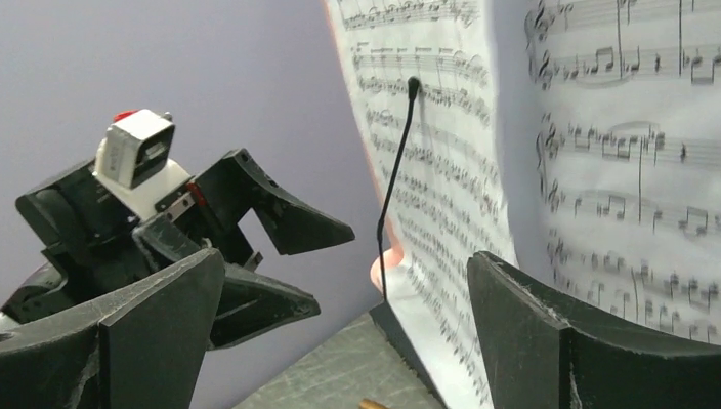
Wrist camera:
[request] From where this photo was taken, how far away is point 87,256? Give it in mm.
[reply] 356 mm
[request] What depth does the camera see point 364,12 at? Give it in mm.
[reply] 278 mm
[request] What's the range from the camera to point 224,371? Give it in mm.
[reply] 907 mm
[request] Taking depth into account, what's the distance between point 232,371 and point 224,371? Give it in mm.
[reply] 17 mm
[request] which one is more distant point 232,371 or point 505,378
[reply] point 232,371
